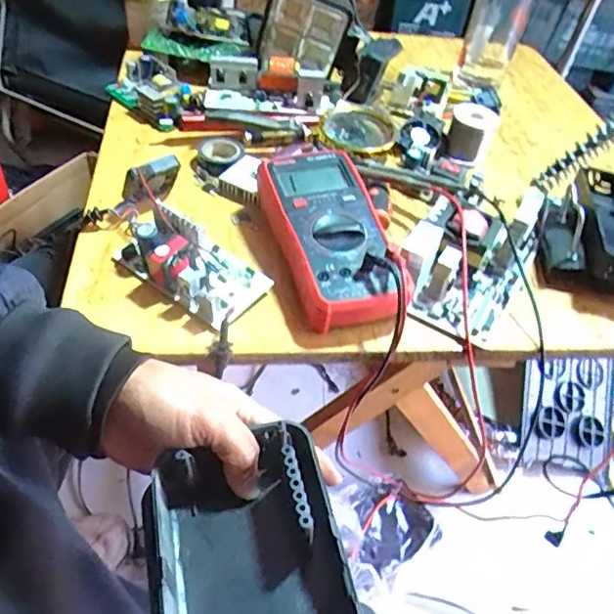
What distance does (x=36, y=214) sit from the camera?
1098 mm

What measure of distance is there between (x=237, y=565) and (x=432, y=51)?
773 millimetres

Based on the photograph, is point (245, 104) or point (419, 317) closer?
point (419, 317)

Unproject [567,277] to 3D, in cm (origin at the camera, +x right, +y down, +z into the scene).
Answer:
(24.4, -2.8, 51.9)

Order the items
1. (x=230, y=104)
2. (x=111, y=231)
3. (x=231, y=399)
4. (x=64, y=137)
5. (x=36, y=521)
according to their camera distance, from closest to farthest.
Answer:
(x=231, y=399) → (x=36, y=521) → (x=111, y=231) → (x=230, y=104) → (x=64, y=137)

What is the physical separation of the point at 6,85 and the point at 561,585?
1.407 metres

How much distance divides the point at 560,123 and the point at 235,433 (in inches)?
24.10

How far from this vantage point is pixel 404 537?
875mm

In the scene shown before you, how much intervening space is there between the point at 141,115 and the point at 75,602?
0.503 m

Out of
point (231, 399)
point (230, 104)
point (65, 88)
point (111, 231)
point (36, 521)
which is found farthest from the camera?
point (65, 88)

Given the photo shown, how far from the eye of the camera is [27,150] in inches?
53.23

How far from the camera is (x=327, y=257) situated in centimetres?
45.1

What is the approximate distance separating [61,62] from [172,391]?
1.038 meters

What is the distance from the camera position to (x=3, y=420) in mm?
345

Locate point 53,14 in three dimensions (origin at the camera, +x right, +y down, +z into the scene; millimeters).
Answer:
(-498, -575, 1089)

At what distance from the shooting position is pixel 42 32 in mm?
1112

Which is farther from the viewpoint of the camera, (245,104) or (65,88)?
(65,88)

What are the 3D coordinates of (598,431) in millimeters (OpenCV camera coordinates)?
(530, 226, 1007)

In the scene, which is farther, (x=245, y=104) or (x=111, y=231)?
(x=245, y=104)

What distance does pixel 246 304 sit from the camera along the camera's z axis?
45.7 centimetres

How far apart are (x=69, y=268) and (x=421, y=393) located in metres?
0.440

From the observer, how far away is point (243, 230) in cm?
52.2

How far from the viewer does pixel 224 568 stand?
330 millimetres
